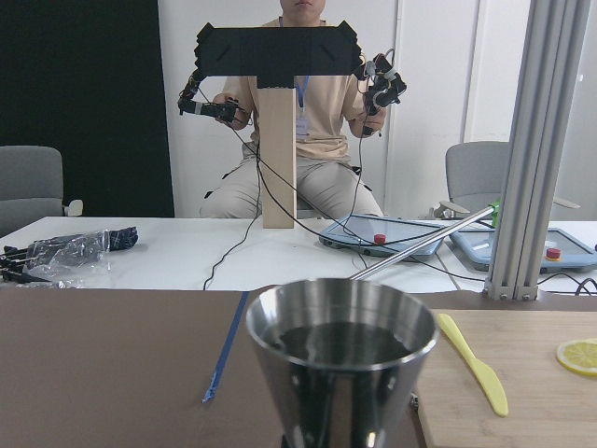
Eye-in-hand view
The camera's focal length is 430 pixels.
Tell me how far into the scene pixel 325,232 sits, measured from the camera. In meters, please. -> 1.15 m.
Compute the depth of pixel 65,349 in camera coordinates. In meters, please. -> 0.53 m.
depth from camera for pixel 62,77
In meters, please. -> 2.27 m.
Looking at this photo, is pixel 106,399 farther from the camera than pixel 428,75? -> No.
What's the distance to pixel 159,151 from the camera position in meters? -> 2.41 m.
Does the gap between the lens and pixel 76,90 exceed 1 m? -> Yes.
